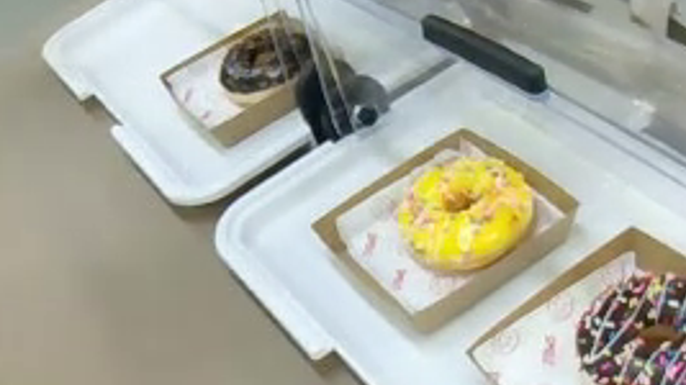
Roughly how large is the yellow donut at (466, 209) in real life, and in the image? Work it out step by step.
Real size ~ 9.0 cm
Edge pixels: (407, 243), (524, 184)
Size in pixels = sqrt((524 - 407)**2 + (243 - 184)**2) = 131 px
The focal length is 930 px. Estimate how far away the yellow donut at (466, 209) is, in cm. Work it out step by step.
Depth = focal length * real size / size in pixels = 930 * 9.0 / 131 = 63.9 cm
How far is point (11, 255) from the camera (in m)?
0.83
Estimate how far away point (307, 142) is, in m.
0.75
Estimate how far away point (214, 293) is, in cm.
70.2
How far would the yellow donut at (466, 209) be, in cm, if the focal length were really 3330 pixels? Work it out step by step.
Depth = focal length * real size / size in pixels = 3330 * 9.0 / 131 = 228.8 cm
